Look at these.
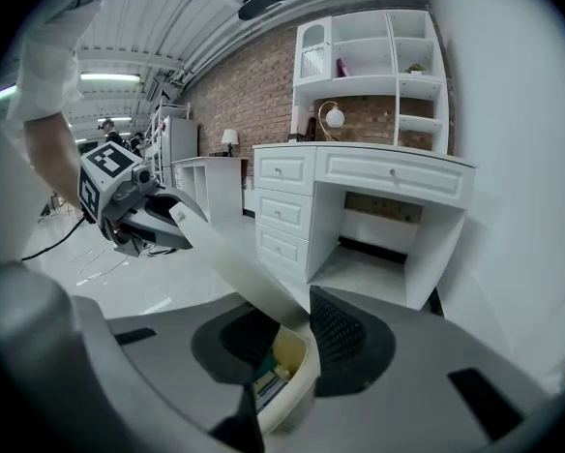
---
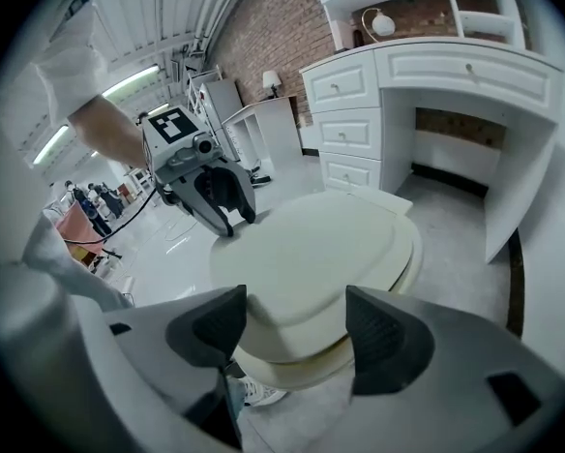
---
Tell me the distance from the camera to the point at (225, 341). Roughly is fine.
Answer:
Approximately 7 centimeters.
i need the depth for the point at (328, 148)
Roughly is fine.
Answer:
Approximately 71 centimeters.
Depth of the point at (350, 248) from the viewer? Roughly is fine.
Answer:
Approximately 12 centimeters.
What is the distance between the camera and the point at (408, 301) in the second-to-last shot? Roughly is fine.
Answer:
Approximately 60 centimeters.
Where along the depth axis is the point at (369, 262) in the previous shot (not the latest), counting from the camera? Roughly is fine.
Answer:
Approximately 101 centimeters.
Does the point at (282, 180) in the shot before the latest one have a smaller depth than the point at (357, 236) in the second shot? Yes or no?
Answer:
No.
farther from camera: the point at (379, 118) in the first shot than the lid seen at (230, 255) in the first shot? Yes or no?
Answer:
Yes.
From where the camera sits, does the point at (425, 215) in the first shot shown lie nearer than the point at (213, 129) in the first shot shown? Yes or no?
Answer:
Yes.
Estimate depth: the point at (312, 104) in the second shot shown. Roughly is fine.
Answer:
Approximately 59 centimeters.
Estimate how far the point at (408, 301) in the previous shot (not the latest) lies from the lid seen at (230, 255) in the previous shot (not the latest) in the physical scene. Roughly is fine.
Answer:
Approximately 98 centimeters.
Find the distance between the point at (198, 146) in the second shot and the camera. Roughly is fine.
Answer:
Approximately 17 centimeters.
